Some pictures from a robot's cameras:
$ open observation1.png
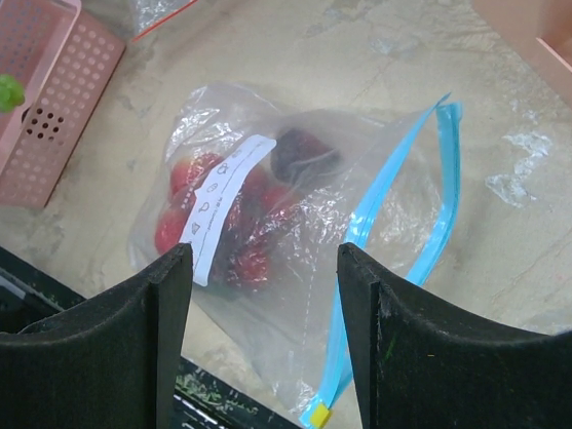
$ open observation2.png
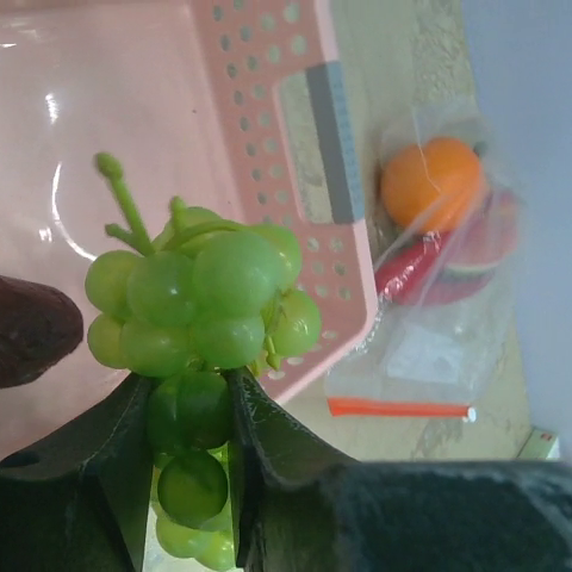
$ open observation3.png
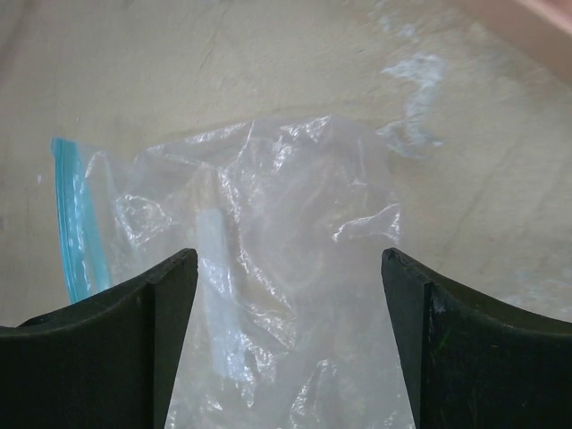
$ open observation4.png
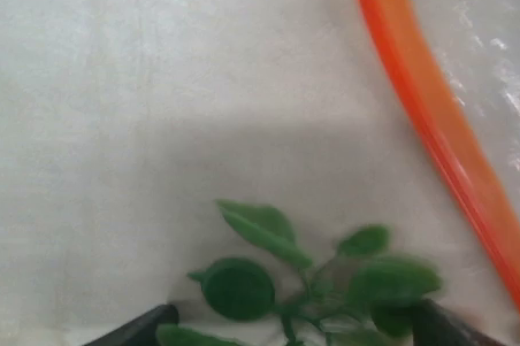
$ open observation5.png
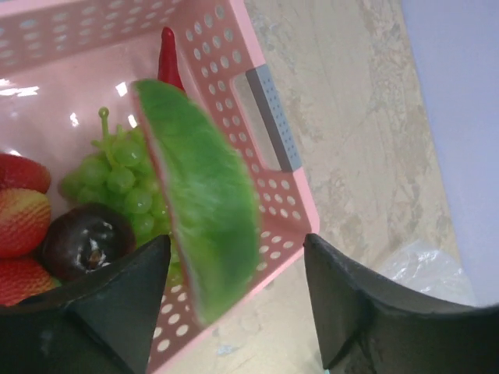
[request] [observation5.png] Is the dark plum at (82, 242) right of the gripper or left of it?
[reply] left
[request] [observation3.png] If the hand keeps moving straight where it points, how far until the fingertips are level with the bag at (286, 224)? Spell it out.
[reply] six centimetres
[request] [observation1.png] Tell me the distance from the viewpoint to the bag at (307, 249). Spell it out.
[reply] twenty-five centimetres
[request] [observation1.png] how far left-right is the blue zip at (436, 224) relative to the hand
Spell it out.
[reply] right: thirteen centimetres
